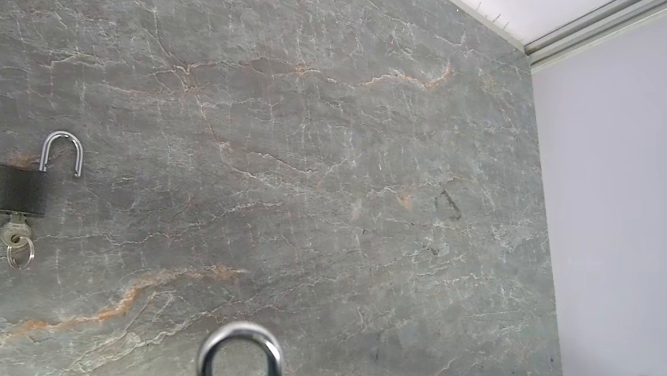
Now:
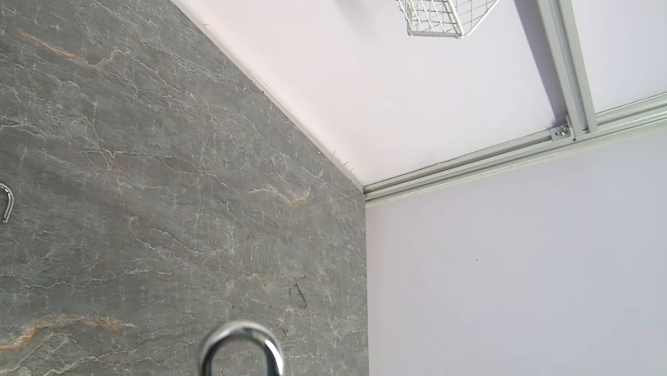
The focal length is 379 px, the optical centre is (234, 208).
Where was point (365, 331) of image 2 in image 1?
[544, 236]
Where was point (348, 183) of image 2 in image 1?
[502, 45]
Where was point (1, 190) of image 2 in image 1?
[66, 140]
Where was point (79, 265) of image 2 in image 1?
[170, 211]
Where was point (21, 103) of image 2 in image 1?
[67, 29]
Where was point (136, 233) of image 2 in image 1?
[230, 162]
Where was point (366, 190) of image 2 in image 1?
[530, 49]
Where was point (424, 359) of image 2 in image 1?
[645, 264]
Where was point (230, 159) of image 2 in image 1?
[336, 45]
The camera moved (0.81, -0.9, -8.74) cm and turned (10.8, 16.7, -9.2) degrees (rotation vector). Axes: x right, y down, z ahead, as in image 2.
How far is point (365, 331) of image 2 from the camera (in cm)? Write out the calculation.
Same point in image 1: (544, 236)
Lens distortion: small, but non-square pixels can throw off triangulation
Depth by eye ≈ 72.7 cm
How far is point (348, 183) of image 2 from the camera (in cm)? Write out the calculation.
Same point in image 1: (502, 45)
Lens distortion: small, but non-square pixels can throw off triangulation
Depth by eye ≈ 81.3 cm
